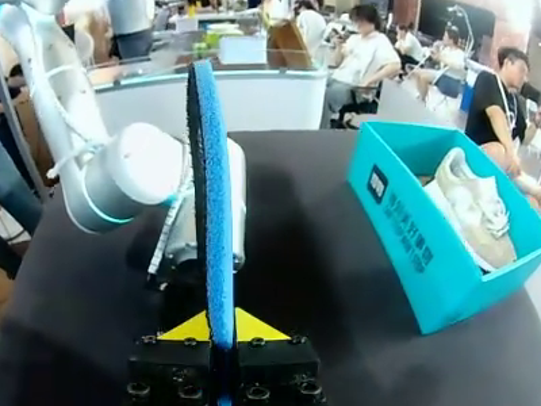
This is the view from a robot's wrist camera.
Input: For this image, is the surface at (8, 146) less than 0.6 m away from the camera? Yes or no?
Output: No
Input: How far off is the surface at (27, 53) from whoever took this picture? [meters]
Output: The depth is 0.261 m.
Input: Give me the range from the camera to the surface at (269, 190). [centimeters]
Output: 56.3 cm.
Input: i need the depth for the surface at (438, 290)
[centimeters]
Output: The depth is 32.7 cm.
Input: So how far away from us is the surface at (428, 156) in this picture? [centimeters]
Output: The depth is 60.8 cm.
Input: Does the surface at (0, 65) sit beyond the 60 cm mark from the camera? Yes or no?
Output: Yes
